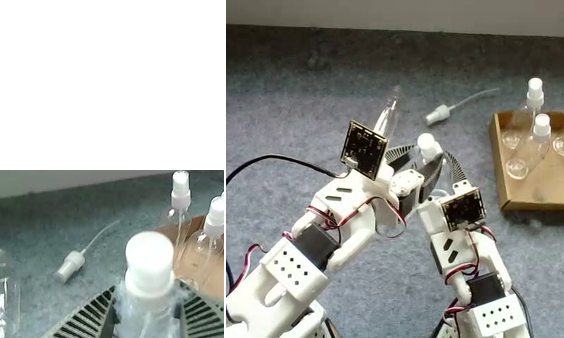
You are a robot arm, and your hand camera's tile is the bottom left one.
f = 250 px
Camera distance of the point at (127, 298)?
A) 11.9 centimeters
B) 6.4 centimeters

A

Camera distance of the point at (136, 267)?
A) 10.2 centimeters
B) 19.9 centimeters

A

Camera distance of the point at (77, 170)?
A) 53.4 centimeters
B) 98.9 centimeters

A

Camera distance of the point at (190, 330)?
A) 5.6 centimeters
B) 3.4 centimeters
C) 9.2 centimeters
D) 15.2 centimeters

C

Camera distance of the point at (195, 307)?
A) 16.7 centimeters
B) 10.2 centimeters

B

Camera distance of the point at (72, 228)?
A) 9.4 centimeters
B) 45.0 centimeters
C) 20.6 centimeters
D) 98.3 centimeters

B

